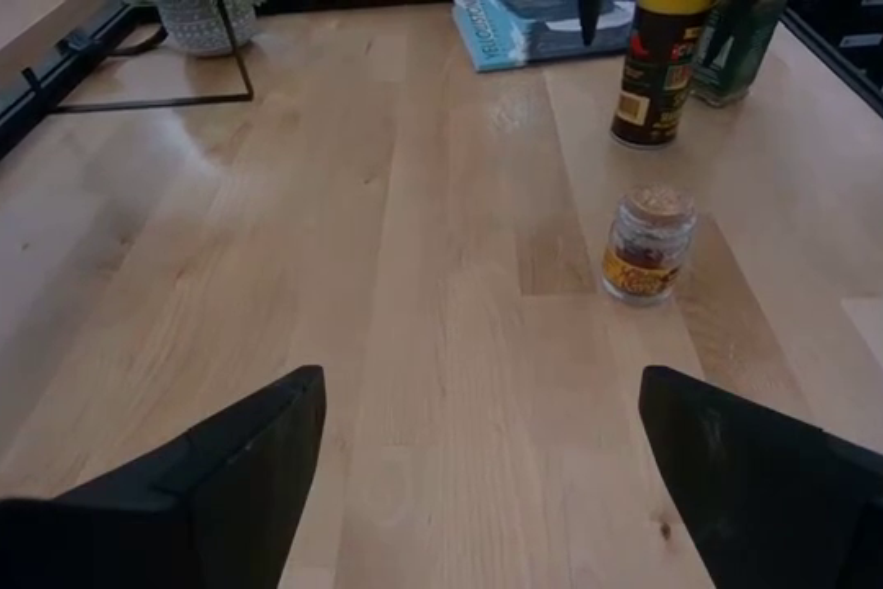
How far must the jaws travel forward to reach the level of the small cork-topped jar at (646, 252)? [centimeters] The small cork-topped jar at (646, 252): 16.1 cm.
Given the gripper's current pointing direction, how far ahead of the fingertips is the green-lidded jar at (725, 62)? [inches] Around 13.7 in forward.
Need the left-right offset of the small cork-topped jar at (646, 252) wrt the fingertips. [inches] 3.7 in right, approximately.
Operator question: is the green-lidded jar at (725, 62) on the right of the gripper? Yes
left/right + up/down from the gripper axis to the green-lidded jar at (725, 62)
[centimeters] The gripper should go 21.1 cm right and 9.0 cm up.
